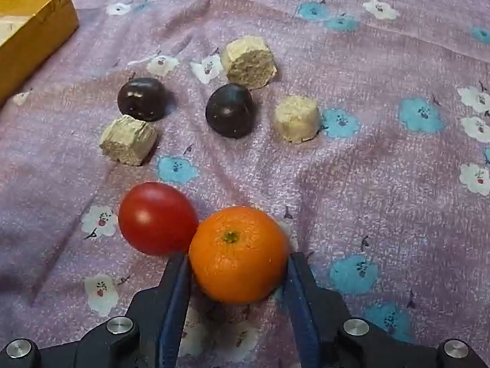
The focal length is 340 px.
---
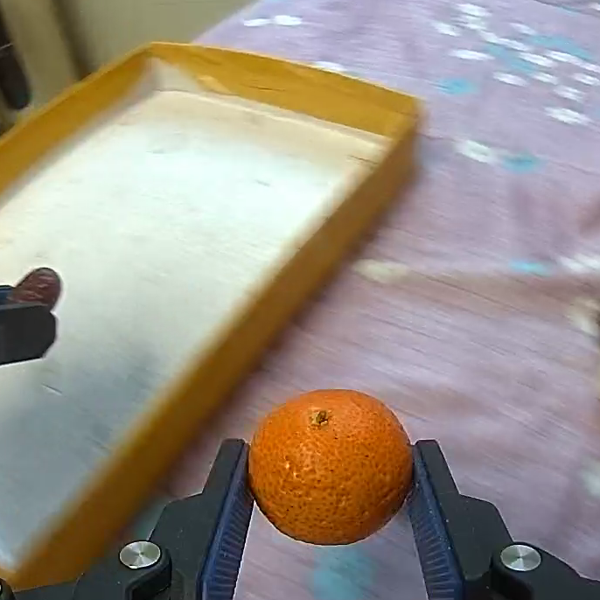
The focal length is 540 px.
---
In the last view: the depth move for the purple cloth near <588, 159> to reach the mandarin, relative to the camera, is closer
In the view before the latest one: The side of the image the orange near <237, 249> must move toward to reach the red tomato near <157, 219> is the left.
